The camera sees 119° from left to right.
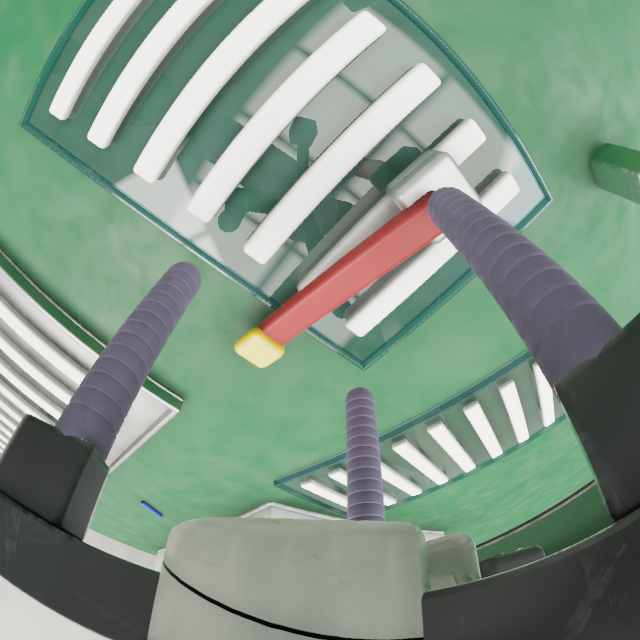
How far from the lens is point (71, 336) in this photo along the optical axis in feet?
0.595

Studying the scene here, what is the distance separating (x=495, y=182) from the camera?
0.477ft

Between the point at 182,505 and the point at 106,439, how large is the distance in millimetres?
437

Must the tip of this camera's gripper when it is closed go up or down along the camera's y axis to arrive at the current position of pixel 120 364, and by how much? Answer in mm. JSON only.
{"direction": "down", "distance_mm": 22}

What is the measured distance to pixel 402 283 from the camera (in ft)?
0.583

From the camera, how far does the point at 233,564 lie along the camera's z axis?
0.031m

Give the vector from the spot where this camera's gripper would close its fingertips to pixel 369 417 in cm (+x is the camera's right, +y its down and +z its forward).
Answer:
(2.2, 6.0, 1.2)

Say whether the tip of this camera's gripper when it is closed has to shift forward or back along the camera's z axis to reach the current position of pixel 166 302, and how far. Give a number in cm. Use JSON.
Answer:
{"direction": "back", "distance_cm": 3.9}

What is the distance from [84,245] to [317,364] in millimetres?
189

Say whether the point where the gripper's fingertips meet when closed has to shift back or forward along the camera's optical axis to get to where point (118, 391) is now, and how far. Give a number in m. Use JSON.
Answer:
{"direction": "back", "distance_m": 0.070}

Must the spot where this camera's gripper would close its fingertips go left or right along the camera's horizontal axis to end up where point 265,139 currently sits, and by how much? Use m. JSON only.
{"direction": "left", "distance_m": 0.030}

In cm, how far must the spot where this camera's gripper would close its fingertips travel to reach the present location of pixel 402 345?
10.1

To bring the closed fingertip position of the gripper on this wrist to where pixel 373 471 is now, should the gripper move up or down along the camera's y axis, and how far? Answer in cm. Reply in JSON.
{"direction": "down", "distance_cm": 7.9}

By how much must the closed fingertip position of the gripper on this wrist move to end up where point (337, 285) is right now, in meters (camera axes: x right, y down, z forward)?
(0.005, -0.008, 0.012)

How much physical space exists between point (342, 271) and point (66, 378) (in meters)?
0.277

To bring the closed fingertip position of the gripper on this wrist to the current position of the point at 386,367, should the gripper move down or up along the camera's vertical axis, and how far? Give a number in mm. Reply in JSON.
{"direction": "down", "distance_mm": 46}

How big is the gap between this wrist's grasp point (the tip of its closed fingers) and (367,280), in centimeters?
2.3

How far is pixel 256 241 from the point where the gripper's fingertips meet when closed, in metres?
0.053

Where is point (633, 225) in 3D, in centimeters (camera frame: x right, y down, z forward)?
(28.3, -8.5, 16.4)

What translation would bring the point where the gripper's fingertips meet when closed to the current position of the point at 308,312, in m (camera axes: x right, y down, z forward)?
(-0.010, 0.005, 0.026)
